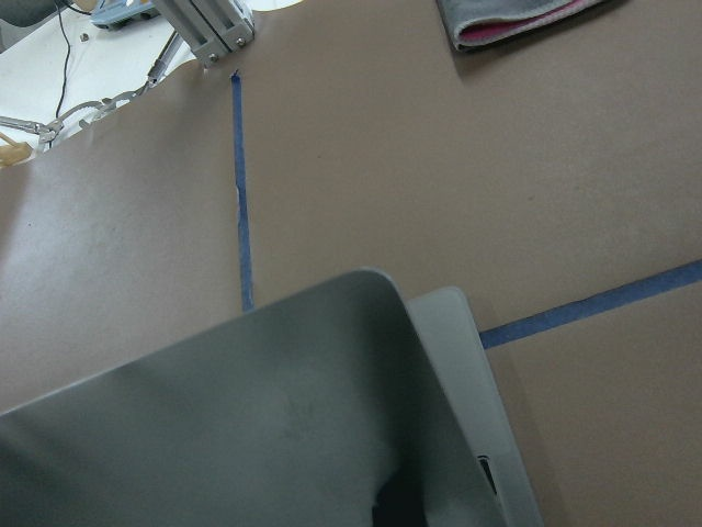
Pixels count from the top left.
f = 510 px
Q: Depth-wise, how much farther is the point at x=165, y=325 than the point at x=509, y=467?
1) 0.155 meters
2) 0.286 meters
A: 1
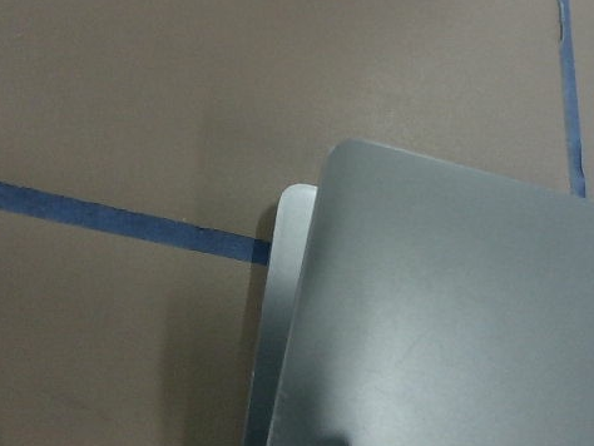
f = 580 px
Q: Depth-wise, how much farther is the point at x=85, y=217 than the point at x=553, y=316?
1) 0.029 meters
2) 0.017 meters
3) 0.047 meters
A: 1
